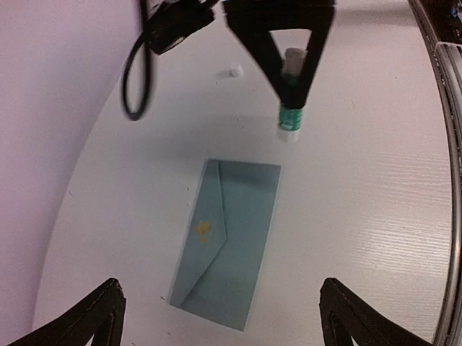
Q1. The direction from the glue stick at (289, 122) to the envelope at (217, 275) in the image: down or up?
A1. Down

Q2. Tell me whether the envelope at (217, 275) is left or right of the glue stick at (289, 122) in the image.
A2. Left

